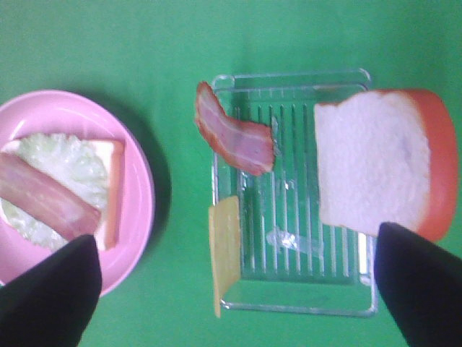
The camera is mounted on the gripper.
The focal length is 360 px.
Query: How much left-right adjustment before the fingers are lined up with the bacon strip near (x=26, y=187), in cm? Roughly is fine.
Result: 20 cm left.
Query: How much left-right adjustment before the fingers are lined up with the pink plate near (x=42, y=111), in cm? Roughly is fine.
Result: 19 cm left.
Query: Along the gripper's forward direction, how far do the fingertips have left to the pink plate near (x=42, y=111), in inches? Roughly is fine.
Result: ~11 in.
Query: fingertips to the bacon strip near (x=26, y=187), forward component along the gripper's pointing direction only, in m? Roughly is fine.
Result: ~0.23 m.
